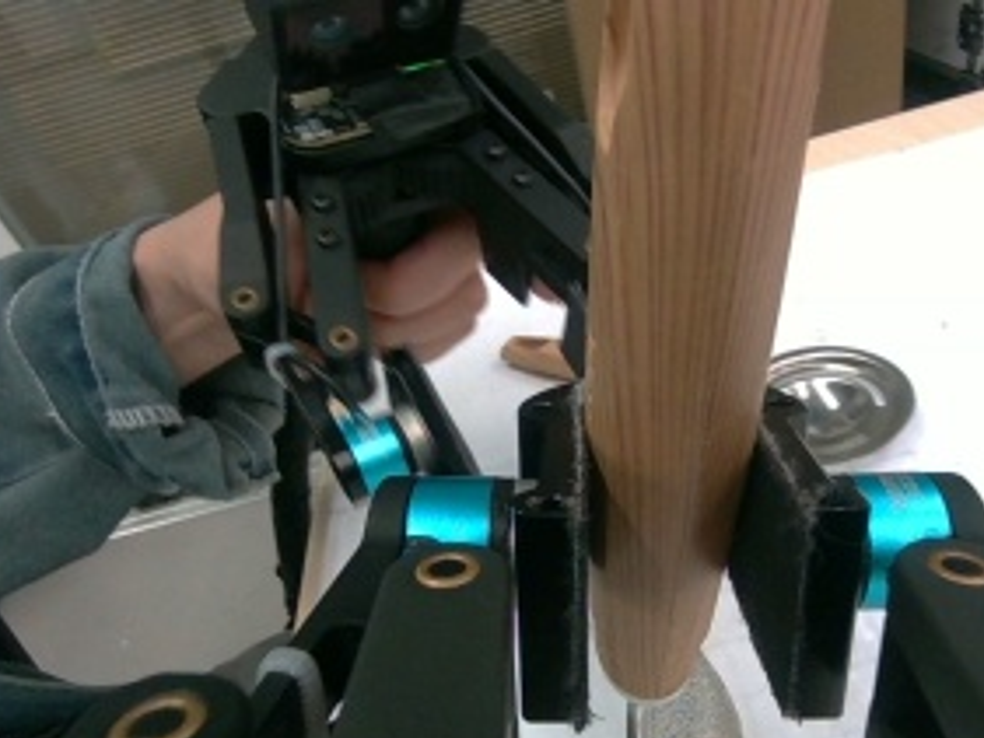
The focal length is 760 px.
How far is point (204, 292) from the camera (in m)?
0.257
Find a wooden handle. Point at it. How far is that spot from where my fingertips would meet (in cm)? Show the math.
Where the fingertips would meet: pixel (638, 462), depth ≈ 11.2 cm
Wooden handle: pixel (709, 68), depth ≈ 6.3 cm
Ahead = object depth - fingertip depth = 6.3 - 11.2 = -4.9 cm
Right of the fingertips ≈ 0.2 cm
Down from the fingertips ≈ -3.6 cm
Total distance = √(ahead² + right² + down²) = √((-4.9)² + 0.2² + (-3.6)²) = 6.1 cm
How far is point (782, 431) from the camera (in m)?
0.094
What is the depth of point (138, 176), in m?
2.380
